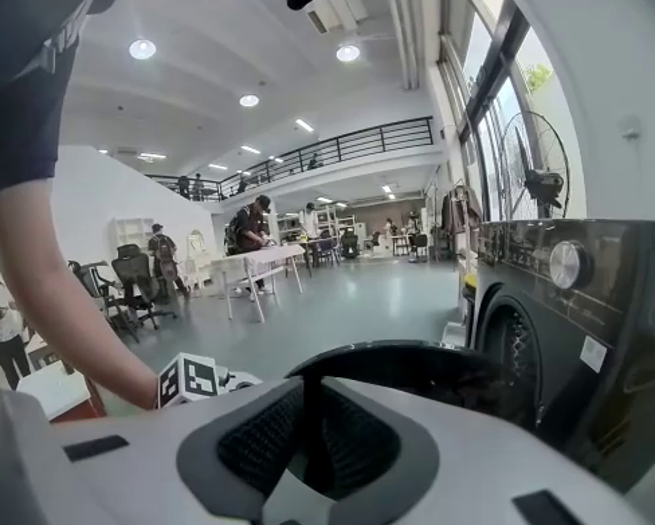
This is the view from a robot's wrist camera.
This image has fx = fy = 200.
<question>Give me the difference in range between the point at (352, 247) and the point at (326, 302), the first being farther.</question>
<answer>313 centimeters.</answer>
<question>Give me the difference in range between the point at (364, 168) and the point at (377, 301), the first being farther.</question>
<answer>279 centimeters.</answer>
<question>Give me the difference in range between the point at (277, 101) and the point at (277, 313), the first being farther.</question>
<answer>242 centimeters.</answer>
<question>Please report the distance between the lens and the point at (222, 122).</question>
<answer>503 centimeters.</answer>
